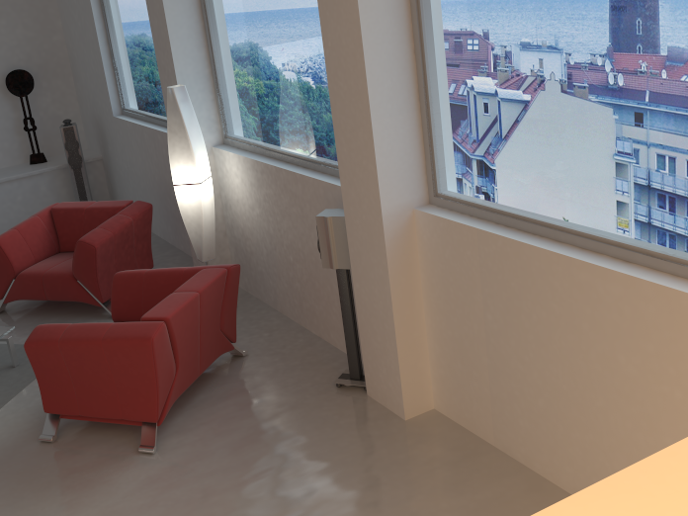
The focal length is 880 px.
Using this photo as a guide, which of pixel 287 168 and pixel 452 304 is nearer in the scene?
pixel 452 304

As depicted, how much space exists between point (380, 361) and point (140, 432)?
149cm

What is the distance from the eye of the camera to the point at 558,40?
3.65 metres

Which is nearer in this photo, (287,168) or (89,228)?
(287,168)

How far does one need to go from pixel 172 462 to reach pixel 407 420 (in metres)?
1.33

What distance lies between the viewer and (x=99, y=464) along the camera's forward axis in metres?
4.91

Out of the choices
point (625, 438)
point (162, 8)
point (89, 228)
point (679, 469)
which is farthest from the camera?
point (89, 228)

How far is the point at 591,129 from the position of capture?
3.64 meters

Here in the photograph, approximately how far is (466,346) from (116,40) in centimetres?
592

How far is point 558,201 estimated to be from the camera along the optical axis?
3925 mm

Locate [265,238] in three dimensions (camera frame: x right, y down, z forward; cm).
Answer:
(-59, -15, 657)

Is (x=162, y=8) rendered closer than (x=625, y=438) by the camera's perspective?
No

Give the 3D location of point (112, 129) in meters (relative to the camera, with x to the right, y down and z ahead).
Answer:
(-2.56, -1.43, 9.51)

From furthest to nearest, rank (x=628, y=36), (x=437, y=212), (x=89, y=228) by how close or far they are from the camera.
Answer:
(x=89, y=228) > (x=437, y=212) > (x=628, y=36)

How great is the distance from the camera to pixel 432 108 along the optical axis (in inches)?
178

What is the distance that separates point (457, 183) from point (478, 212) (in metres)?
0.22

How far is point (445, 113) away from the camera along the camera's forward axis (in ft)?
14.6

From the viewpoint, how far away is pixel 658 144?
11.1 ft

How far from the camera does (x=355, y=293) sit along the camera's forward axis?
5109mm

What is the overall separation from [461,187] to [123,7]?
17.3 ft

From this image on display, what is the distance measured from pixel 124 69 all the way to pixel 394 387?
17.9 ft

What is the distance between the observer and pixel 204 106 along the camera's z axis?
6904 mm

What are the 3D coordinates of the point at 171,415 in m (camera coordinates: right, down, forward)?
(-1.06, 0.97, 5.35)
